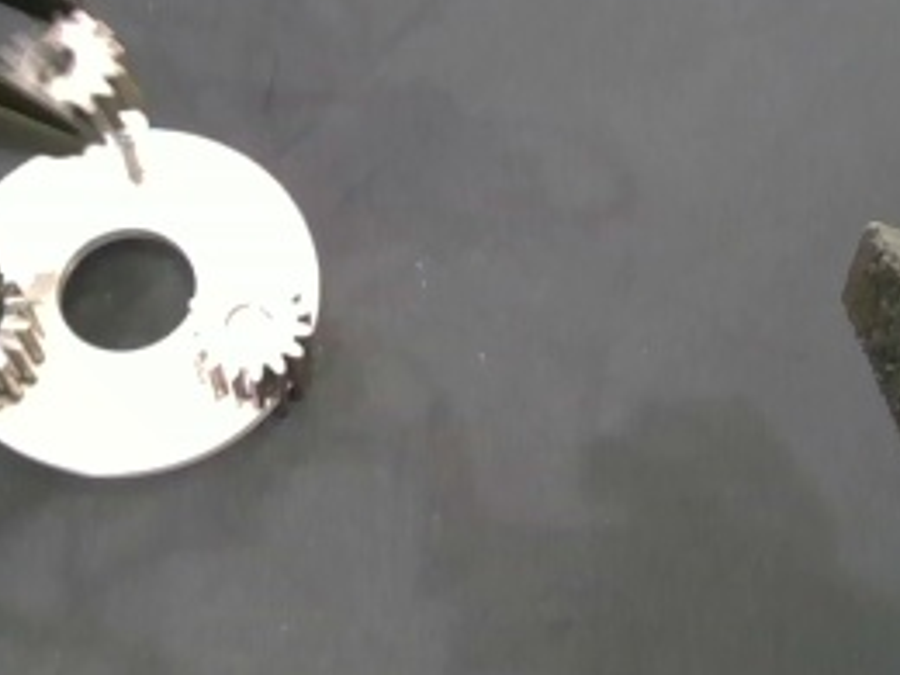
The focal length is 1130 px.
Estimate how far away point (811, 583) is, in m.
0.36
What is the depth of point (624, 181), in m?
0.43
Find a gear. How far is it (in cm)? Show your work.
Position in the image: (254, 347)
Endpoints: (199, 351), (309, 351)
Size in pixels = 309 - 199 = 110 px
Physical size ~ 3.8 cm
Depth = focal length * physical size / size in pixels = 1130 * 3.8 / 110 = 39.0 cm
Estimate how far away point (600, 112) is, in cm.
44.9
